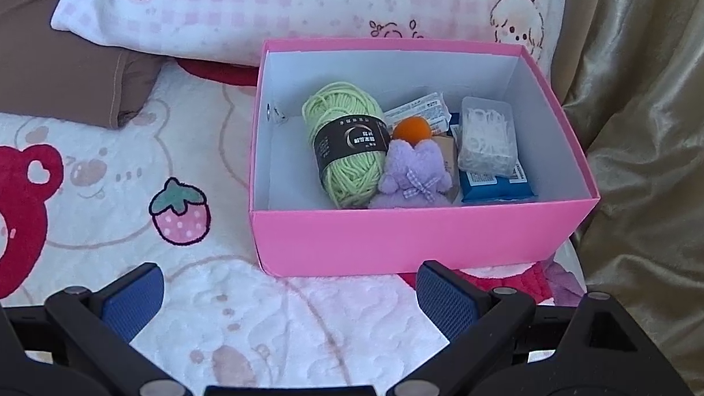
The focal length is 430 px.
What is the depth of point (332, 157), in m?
0.383
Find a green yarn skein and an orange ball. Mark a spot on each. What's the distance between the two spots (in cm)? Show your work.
Green yarn skein: pixel (345, 140), depth ≈ 38.5 cm
Orange ball: pixel (412, 129), depth ≈ 39.5 cm
Gap across the image ≈ 6.7 cm
Depth gap = 39.5 - 38.5 = 1.0 cm
Distance = √(gap across the image² + depth gap²) = √(6.7² + 1.0²) = 6.8 cm
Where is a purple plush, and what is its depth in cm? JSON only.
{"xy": [412, 171], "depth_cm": 35.2}
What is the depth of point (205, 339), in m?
0.344
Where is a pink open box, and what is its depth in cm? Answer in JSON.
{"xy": [415, 241], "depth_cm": 32.6}
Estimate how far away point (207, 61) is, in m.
0.556
